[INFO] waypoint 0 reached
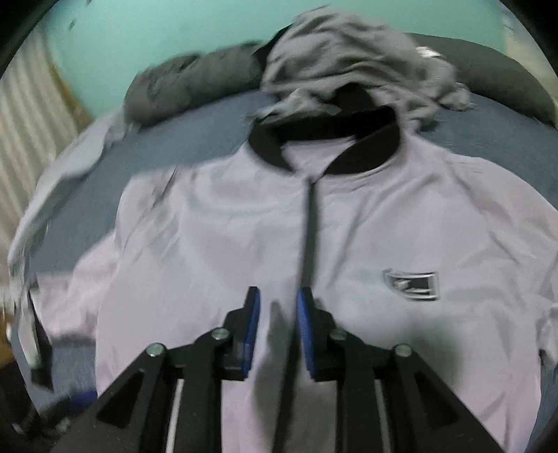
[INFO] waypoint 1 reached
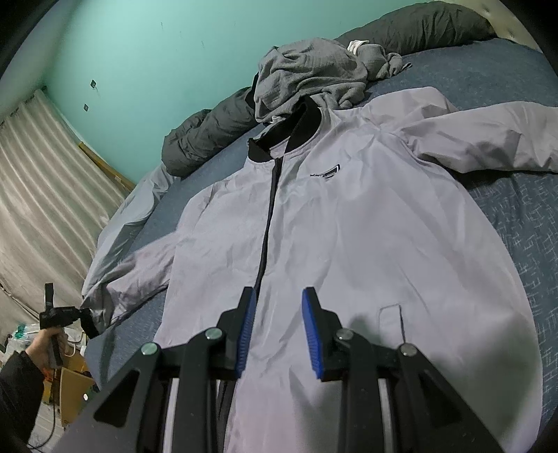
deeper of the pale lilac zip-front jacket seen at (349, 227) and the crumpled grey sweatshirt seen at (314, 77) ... crumpled grey sweatshirt
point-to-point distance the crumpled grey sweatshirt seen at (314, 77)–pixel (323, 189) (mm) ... 400
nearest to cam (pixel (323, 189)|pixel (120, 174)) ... pixel (323, 189)
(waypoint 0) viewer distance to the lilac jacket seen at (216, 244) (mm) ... 181
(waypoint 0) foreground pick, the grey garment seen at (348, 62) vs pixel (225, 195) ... pixel (225, 195)
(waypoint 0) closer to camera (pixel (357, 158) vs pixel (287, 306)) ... pixel (287, 306)
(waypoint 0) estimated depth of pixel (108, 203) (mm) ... 358
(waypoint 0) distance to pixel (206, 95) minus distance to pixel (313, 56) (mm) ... 274
